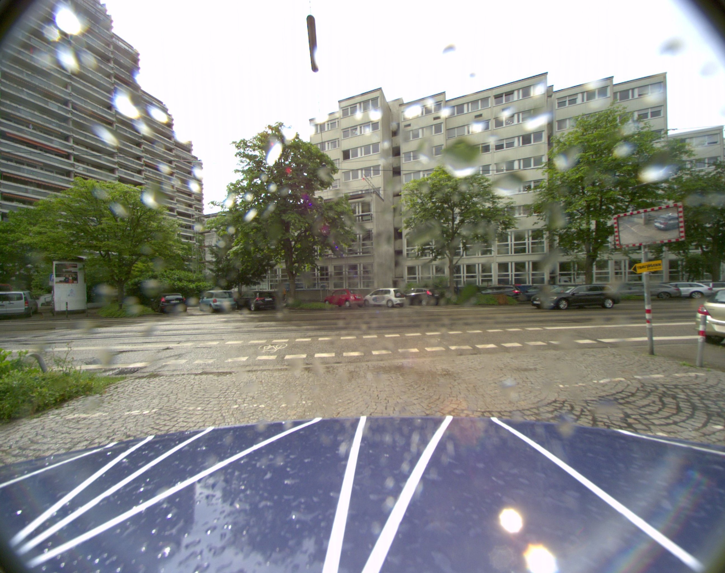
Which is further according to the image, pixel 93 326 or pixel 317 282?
pixel 317 282

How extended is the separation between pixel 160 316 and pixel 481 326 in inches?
775

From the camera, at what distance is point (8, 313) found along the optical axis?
16880 mm

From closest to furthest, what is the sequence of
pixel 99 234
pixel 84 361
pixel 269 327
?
pixel 84 361 → pixel 269 327 → pixel 99 234

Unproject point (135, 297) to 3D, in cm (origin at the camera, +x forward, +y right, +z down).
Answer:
(2349, -2111, 79)

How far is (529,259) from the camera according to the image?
1184 inches

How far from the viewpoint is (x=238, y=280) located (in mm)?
23724

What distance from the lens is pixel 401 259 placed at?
38.8 meters

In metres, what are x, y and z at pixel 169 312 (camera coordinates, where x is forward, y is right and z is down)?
(19.69, -15.01, 1.79)

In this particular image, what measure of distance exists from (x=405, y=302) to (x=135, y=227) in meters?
21.6

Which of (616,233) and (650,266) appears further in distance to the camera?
(650,266)

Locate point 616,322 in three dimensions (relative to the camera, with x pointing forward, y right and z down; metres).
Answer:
(10.47, 10.39, 1.38)

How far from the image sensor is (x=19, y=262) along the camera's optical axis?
2892 centimetres

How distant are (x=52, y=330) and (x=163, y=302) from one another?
629 cm

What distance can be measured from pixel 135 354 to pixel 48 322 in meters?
16.2

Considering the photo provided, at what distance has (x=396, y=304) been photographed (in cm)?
1903

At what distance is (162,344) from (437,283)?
23.7m

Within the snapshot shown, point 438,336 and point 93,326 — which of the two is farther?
point 93,326

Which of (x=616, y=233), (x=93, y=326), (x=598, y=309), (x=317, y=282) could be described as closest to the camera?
(x=616, y=233)

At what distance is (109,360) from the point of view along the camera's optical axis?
22.4 feet

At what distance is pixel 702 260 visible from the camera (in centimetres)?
2839

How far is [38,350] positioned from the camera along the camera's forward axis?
26.2ft

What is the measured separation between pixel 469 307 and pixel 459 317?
655 cm
